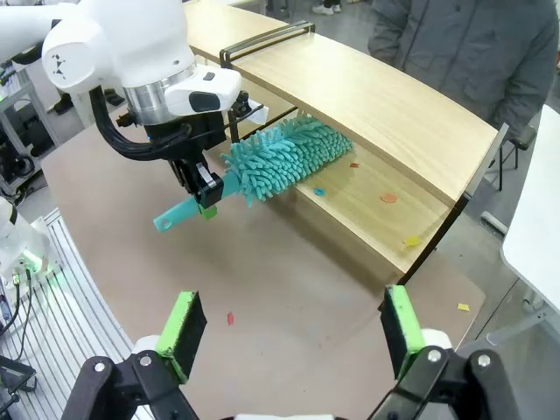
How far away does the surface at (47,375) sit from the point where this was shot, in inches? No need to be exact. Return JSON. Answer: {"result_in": 23}
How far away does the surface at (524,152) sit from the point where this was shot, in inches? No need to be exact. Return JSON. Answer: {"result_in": 85}
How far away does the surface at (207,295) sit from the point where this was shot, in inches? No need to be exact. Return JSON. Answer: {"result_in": 24}
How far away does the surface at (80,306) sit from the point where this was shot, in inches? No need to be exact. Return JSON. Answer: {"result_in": 28}
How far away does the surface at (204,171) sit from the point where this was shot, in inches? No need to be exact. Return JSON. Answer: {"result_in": 15}
